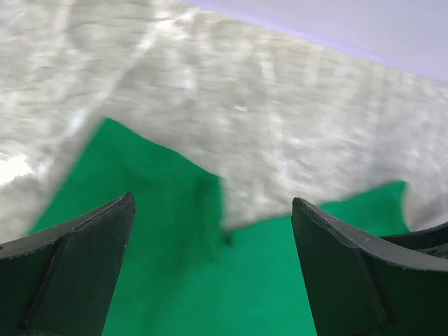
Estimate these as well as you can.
The green cloth located at column 192, row 280: left or right of the hand?
Left.

What distance is the green cloth located at column 192, row 280 from the camera at?
26.1 centimetres.

